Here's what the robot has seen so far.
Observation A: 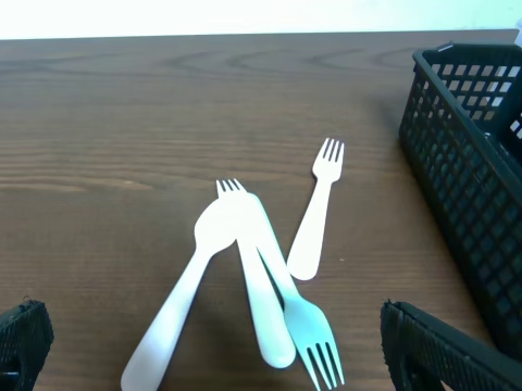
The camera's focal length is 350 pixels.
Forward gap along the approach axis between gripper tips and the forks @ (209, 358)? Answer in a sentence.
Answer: In the gripper's forward direction, the gap from the tips to the forks @ (209, 358) measures 8.0 cm.
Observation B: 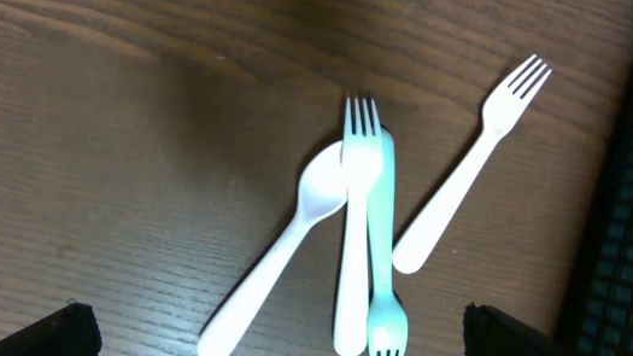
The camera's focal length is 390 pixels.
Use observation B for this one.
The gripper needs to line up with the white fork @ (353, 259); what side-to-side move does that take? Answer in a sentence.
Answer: Relative to the jaws, the side-to-side position of the white fork @ (353, 259) is 4.8 cm right.
